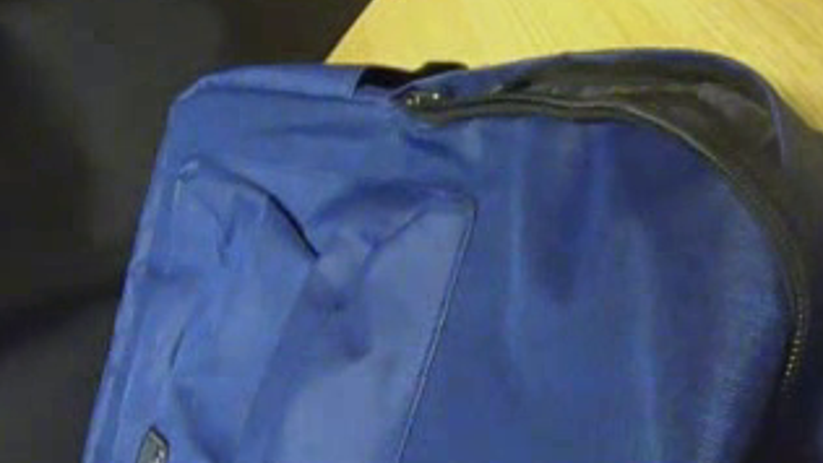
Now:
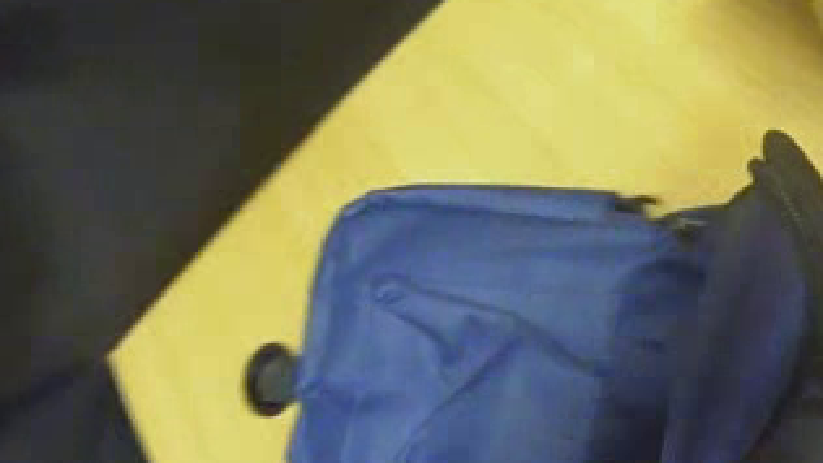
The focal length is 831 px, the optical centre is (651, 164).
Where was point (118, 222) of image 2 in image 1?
[129, 128]
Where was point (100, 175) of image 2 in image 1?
[98, 82]
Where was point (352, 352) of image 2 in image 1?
[167, 228]
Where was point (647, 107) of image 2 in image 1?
out of view
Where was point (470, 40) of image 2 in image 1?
out of view
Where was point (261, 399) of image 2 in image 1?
hidden
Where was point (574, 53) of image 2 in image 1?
out of view
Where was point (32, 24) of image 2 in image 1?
out of view
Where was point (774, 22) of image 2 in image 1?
out of view
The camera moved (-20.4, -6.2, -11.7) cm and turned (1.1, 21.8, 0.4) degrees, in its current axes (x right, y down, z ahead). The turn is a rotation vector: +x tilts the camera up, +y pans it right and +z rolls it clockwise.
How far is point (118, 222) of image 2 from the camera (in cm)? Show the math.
Same point in image 1: (129, 128)
Lens distortion: too large to triangulate
Estimated depth ≈ 46.4 cm
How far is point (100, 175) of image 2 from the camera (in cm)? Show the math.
Same point in image 1: (98, 82)
Lens distortion: too large to triangulate
Estimated depth ≈ 42.6 cm
